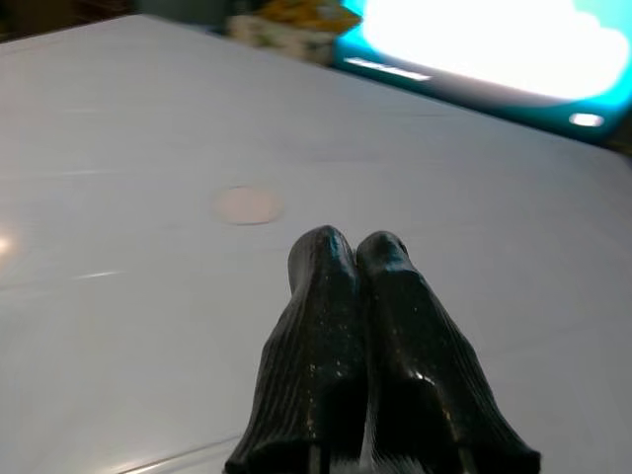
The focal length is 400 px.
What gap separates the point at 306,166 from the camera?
342 millimetres

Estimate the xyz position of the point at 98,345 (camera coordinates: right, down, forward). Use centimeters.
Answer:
(-9.5, 5.1, 17.8)

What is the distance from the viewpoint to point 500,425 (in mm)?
60

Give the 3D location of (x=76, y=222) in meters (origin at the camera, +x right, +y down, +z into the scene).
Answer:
(-0.140, -0.005, 0.238)

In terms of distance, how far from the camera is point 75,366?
6.64 inches

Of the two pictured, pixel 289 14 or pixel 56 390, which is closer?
pixel 56 390

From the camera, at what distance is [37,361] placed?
168 millimetres

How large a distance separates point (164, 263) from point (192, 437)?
0.10 metres

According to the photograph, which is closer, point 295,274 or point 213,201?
point 295,274

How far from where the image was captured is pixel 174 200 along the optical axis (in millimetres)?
272

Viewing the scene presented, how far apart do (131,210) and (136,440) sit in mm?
149

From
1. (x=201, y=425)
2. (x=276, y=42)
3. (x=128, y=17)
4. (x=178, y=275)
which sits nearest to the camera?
(x=201, y=425)

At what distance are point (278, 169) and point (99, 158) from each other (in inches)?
5.27

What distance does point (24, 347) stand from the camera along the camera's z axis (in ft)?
0.56

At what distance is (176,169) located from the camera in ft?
0.99

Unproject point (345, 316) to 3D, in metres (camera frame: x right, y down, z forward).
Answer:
(0.005, 0.014, 0.065)

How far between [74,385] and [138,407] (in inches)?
1.11

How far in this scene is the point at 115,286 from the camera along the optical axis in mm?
206

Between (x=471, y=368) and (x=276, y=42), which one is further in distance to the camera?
(x=276, y=42)

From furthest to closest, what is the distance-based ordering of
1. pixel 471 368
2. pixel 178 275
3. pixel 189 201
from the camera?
pixel 189 201
pixel 178 275
pixel 471 368

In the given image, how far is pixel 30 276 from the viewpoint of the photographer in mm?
202

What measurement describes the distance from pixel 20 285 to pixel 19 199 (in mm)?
76

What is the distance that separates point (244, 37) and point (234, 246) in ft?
3.25
